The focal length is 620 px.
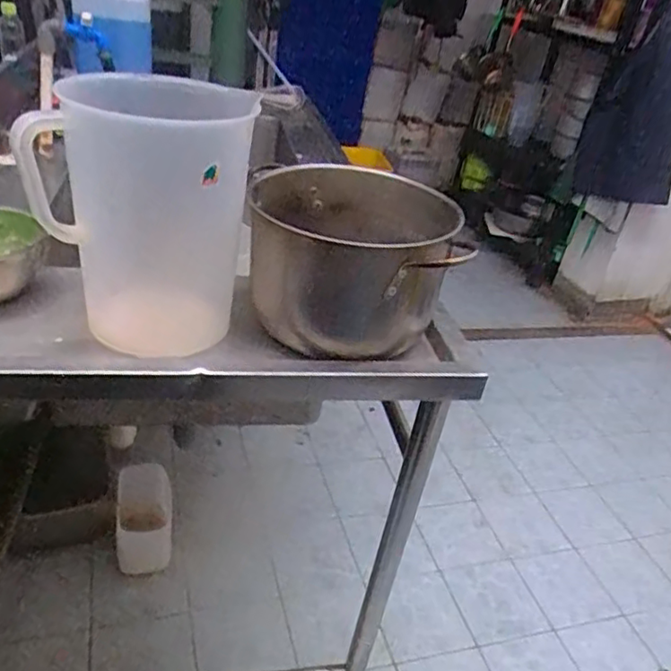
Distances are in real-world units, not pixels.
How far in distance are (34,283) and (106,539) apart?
0.80m

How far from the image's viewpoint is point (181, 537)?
1.49 metres

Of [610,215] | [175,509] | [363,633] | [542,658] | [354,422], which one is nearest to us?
[363,633]

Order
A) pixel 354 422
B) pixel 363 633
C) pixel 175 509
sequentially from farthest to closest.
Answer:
pixel 354 422 > pixel 175 509 > pixel 363 633

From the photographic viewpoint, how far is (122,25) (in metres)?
1.65

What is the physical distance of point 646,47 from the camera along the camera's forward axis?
226.2cm

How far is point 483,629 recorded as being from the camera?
1400 millimetres

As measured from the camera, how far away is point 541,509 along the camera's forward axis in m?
1.74

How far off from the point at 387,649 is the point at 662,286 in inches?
76.77

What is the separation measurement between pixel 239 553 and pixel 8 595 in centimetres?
49.5

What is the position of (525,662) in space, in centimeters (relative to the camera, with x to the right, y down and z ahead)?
(40.9, 70.6, 134.0)

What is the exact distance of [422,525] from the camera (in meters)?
1.61

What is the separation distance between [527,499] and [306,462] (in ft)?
2.10

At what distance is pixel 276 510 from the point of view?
1.63 meters

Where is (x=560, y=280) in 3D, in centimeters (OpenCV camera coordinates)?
(101.3, -24.9, 280.0)

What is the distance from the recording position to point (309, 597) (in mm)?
1421

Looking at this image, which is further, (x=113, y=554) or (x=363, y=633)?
(x=113, y=554)

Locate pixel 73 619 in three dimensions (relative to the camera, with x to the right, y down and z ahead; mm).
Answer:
(-537, 581, 1272)

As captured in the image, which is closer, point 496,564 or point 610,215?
point 496,564

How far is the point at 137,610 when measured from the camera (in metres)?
1.32

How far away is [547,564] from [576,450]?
1.584 ft

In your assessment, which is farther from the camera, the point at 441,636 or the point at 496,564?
the point at 496,564

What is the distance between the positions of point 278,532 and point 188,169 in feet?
3.88
